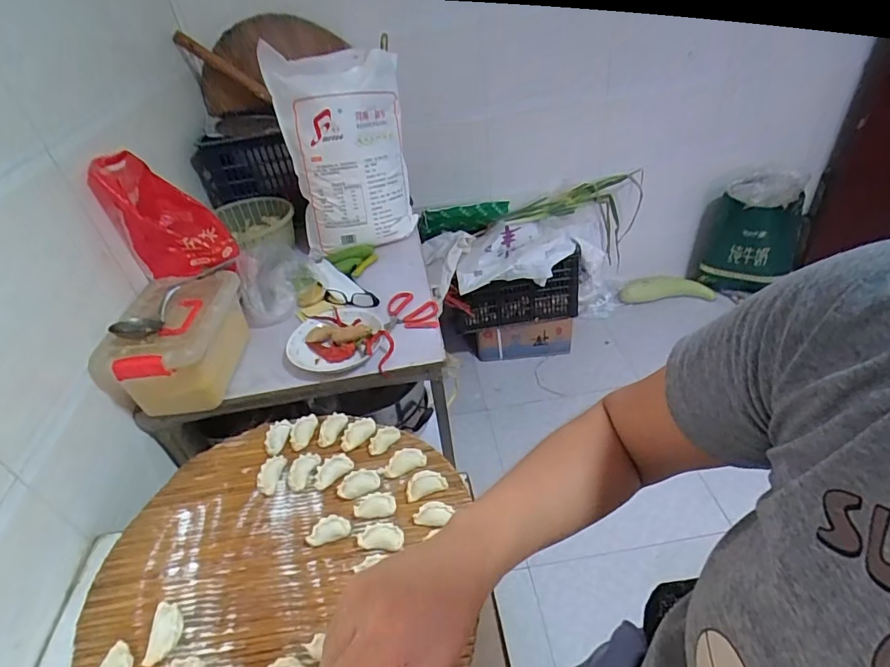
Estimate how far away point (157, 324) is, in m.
0.946
